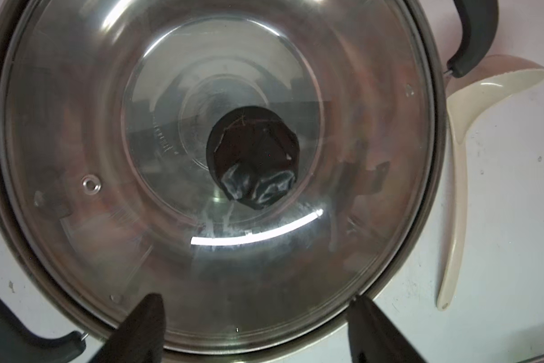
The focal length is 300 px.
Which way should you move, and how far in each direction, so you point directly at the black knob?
0.2 cm left and 2.5 cm up.
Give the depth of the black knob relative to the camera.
Approx. 12.9 cm.
